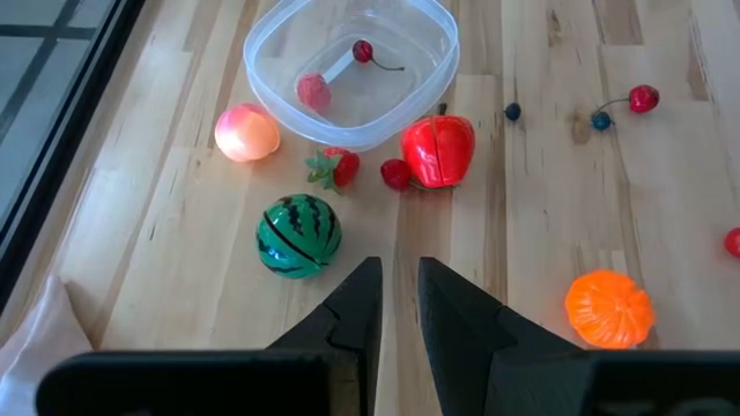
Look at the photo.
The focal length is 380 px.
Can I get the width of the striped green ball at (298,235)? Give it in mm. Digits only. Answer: 60
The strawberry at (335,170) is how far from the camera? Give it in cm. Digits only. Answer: 30.5
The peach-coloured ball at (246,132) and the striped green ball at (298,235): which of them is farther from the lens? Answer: peach-coloured ball
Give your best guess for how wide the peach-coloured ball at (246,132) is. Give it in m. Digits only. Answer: 0.053
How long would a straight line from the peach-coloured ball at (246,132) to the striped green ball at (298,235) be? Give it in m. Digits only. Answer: 0.115
